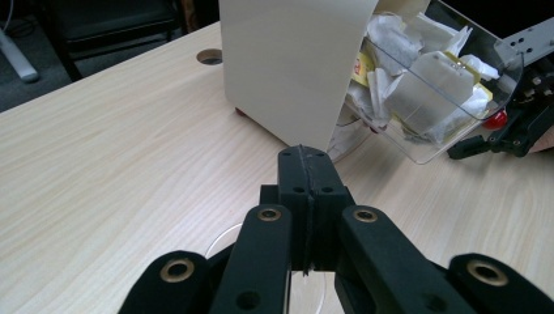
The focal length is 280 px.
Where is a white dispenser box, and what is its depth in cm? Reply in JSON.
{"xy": [294, 41], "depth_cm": 23.7}
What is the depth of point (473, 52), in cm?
25.5
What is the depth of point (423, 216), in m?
0.299
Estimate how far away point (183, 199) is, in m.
0.291
